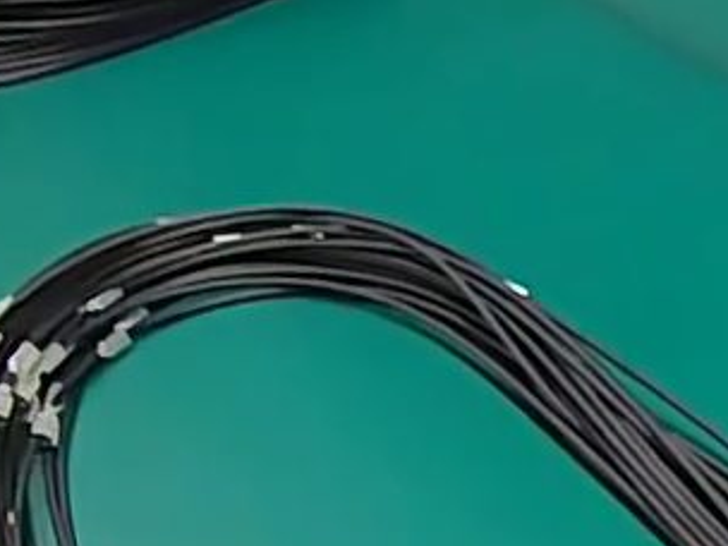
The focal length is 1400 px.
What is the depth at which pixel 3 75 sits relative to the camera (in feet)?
2.613

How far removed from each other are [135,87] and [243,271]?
0.233 metres

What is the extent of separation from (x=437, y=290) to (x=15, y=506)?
0.195 m

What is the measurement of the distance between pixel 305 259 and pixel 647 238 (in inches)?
10.72

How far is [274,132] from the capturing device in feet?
2.780

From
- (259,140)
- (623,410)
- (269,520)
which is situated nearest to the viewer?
(623,410)

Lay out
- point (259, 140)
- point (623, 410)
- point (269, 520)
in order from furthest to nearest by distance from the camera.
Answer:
point (259, 140)
point (269, 520)
point (623, 410)

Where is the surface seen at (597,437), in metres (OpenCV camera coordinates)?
(0.089, 0.062, 0.530)

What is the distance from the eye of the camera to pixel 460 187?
86.0cm

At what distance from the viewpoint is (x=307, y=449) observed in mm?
590

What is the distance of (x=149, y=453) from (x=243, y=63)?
1.059ft

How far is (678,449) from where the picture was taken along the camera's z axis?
0.513 meters

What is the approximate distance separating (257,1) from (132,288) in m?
0.297

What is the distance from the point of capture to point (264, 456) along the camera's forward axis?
592mm

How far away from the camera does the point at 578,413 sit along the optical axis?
0.536 meters

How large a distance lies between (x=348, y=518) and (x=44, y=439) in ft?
0.413

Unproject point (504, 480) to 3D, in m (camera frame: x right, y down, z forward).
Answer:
(0.055, 0.081, 0.547)

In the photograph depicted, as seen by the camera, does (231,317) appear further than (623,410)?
Yes

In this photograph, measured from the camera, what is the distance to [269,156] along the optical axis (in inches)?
32.93

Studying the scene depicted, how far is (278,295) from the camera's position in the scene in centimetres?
62.2

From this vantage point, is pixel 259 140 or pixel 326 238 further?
pixel 259 140

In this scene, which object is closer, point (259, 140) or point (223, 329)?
point (223, 329)

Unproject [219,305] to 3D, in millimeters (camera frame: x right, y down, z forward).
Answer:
(-64, 14, 621)
